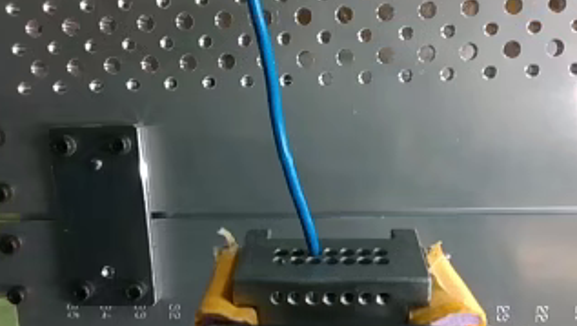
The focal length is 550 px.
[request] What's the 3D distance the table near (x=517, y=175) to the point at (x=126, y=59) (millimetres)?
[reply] 208 mm
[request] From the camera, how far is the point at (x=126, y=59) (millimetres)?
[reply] 291 mm
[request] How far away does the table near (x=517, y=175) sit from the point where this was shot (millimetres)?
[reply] 271 mm
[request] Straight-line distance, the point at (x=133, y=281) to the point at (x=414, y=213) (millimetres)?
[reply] 158 mm
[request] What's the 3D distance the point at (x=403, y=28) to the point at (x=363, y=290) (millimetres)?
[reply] 187 mm
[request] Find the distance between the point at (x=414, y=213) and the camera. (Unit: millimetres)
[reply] 282 mm
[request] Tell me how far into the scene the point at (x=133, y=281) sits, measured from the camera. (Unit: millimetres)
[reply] 306 mm
